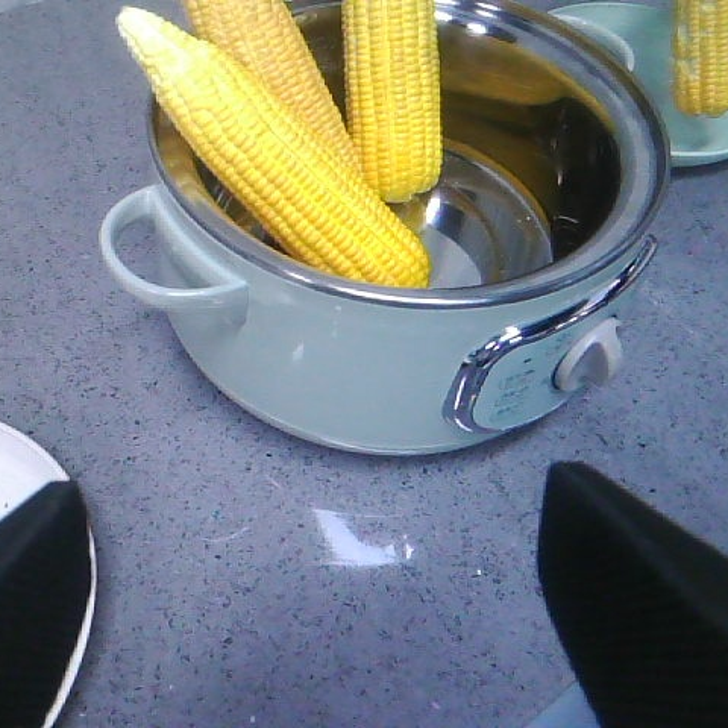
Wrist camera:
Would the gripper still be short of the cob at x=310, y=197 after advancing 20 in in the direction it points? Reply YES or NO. NO.
